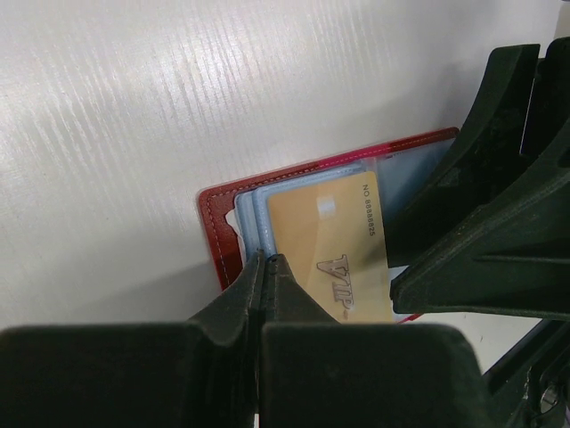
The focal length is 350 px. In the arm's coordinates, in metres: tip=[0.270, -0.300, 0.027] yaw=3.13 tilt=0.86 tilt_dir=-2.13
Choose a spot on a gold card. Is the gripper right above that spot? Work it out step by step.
Gold card: at (327, 223)
Going straight down, the gripper lands at: (259, 255)
Offset right in the picture ≈ 0.023 m
Offset up in the picture ≈ 0.016 m
Picture right, in the arm's axes = (cos(yaw), sin(yaw)) = (cos(3.13), sin(3.13)) = (-1.000, 0.012)
Picture up, in the arm's axes = (-sin(yaw), cos(yaw)) = (-0.012, -1.000)
Move = offset right × picture right + offset up × picture up = 0.023 × (-1.000, 0.012) + 0.016 × (-0.012, -1.000) = (-0.023, -0.016) m
Target = tip + move = (0.270, -0.300) + (-0.023, -0.016) = (0.247, -0.316) m
Length of the move = √((-0.023)² + (-0.016)²) = 0.028 m
Lined up (within 0.02 m)? 0.028 ≥ 0.02, so no
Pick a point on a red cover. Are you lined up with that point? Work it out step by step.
Red cover: at (215, 200)
Going straight down, the gripper lands at: (259, 255)
Offset right in the picture ≈ -0.020 m
Offset up in the picture ≈ 0.027 m
Picture right, in the arm's axes = (cos(yaw), sin(yaw)) = (cos(3.13), sin(3.13)) = (-1.000, 0.012)
Picture up, in the arm's axes = (-sin(yaw), cos(yaw)) = (-0.012, -1.000)
Move = offset right × picture right + offset up × picture up = -0.020 × (-1.000, 0.012) + 0.027 × (-0.012, -1.000) = (0.020, -0.027) m
Target = tip + move = (0.270, -0.300) + (0.020, -0.027) = (0.290, -0.327) m
Length of the move = √(0.020² + (-0.027)²) = 0.034 m
Lined up (within 0.02 m)? 0.034 ≥ 0.02, so no
